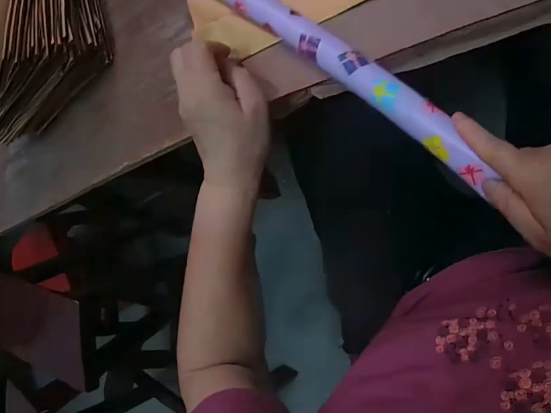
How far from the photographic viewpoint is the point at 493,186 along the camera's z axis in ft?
0.876

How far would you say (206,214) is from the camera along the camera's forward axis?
36.6 centimetres

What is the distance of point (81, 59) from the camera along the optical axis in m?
0.434

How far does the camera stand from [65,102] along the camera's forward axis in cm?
49.1

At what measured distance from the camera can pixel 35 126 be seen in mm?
516

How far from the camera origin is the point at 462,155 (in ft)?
0.930

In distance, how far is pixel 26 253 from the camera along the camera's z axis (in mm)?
843

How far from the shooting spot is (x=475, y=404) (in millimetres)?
226

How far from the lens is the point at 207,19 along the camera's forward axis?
0.390 meters

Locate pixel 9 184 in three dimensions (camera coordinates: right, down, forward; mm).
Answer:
(-422, -24, 558)
